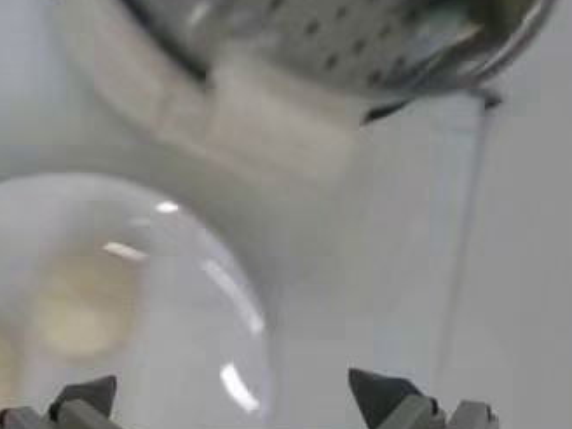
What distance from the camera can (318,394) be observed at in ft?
1.690

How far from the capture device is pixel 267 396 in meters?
0.461

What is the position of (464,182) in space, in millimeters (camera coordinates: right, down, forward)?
(179, -32, 618)

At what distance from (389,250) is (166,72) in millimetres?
319

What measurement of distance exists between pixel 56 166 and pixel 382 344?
33.8cm

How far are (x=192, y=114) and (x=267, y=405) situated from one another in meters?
0.257

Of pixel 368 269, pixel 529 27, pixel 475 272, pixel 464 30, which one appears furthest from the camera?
pixel 475 272

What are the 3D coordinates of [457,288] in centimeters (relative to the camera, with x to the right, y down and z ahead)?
(17.0, 7.6, 60.1)

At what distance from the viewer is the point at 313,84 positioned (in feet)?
0.955

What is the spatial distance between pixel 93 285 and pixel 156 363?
80 millimetres

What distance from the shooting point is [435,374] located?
584 mm

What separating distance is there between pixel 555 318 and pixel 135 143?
49.7 cm

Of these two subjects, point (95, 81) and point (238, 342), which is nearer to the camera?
point (95, 81)

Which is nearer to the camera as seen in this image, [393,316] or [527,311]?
[393,316]

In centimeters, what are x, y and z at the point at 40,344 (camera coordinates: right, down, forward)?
(-17.7, 9.4, 39.2)

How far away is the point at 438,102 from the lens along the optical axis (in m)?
0.607

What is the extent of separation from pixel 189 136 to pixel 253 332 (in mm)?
193

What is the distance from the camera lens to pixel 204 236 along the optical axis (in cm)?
44.0

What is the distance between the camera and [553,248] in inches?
26.45

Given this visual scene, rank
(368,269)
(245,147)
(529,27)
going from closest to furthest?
(245,147) → (529,27) → (368,269)

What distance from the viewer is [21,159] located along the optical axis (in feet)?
1.307

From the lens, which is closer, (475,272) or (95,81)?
(95,81)

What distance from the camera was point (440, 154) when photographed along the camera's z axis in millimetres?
604
